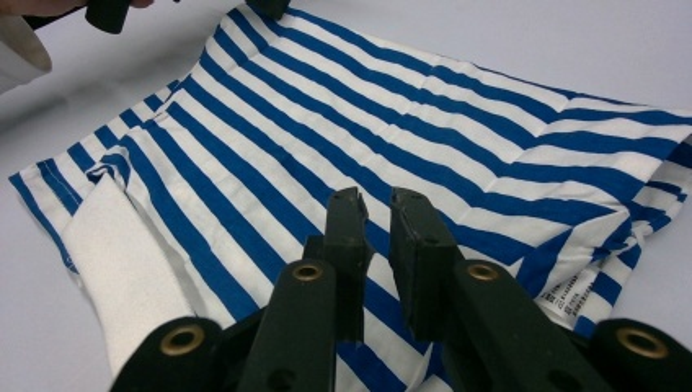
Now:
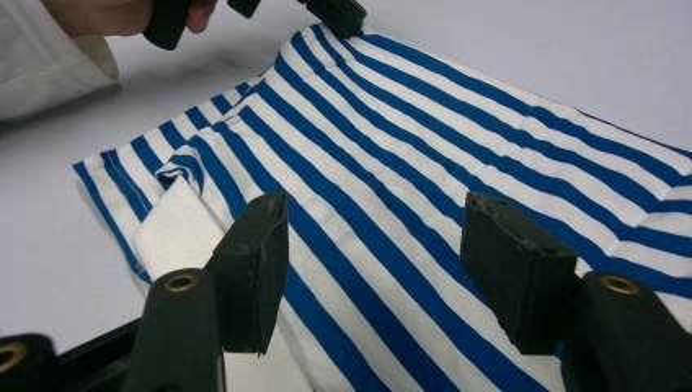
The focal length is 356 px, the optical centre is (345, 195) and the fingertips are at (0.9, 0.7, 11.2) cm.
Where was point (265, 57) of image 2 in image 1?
[195, 50]
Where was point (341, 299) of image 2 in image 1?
[244, 262]
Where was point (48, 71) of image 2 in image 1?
out of view
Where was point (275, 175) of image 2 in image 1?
[195, 161]
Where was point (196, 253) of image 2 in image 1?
[115, 239]
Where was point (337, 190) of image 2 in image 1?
[247, 166]
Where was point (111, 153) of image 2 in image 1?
[48, 162]
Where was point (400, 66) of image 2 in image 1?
[319, 41]
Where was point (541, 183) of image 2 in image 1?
[433, 135]
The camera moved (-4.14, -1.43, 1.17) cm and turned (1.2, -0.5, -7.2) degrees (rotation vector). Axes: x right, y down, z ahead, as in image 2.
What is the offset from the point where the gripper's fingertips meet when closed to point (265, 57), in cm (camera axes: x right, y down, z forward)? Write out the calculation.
In image 1: (195, 50)
Lens distortion: small
Corrected for the turn = (195, 50) rotated by (-1.2, 0.5, 7.2) degrees = (219, 42)
Disparity in x = 219 − 265 = -46 px
Pixels from centre = 219 − 345 = -126 px
Depth = (focal length × move right − pixels from centre × move ahead) / disparity = (356 × (-4.14) − (-126) × 1.17) / (-46) = (-1473.84 − (-147.42)) / (-46) = -1326.42 / (-46) = 28.8 cm
Right of the camera = (x − centre x) × depth / focal length = (265 − 345) × 28.8 / 356 = -6.5 cm
Down from the camera = (y − centre y) × depth / focal length = (57 − 195) × 28.8 / 356 = -11.2 cm
Offset = (right, down, depth) − fingertips = (-6.5, -11.2, 28.8) − (0.9, 0.7, 11.2) = (-7.4, -11.9, 17.6) cm
Would the fingertips close on that exact spot? no
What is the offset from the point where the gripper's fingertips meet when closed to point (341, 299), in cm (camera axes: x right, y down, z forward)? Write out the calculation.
In image 1: (244, 262)
Lens distortion: small
Corrected for the turn = (244, 262) rotated by (-1.2, 0.5, 7.2) degrees = (239, 257)
Disparity in x = 239 − 341 = -102 px
Pixels from centre = 239 − 345 = -106 px
Depth = (focal length × move right − pixels from centre × move ahead) / disparity = (356 × (-4.14) − (-106) × 1.17) / (-102) = (-1473.84 − (-124.02)) / (-102) = -1349.82 / (-102) = 13.2 cm
Right of the camera = (x − centre x) × depth / focal length = (341 − 345) × 13.2 / 356 = -0.1 cm
Down from the camera = (y − centre y) × depth / focal length = (299 − 195) × 13.2 / 356 = 3.9 cm
Offset = (right, down, depth) − fingertips = (-0.1, 3.9, 13.2) − (0.9, 0.7, 11.2) = (-1.0, 3.2, 2.0) cm
Would the fingertips close on that exact spot? no
